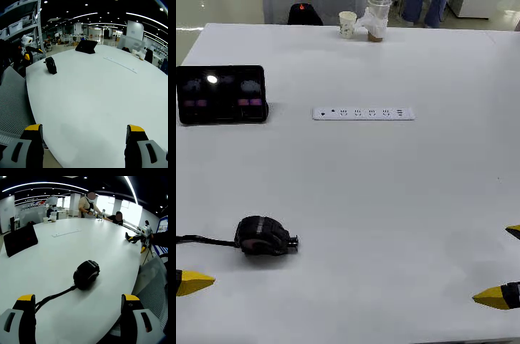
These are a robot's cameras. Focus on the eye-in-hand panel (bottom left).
- Of the two, the spot at pixel column 106, row 253 and the tape measure at pixel column 87, row 274, which is closest to the camera?
- The tape measure at pixel column 87, row 274 sits closer.
- Is it the case that the spot at pixel column 104, row 297 lies farther from the camera than the spot at pixel column 99, row 263? (Y/N)
- N
- Kindly provide the distance between the spot at pixel column 97, row 304 and the tape measure at pixel column 87, row 274.
- Best guess: 10.7 centimeters.
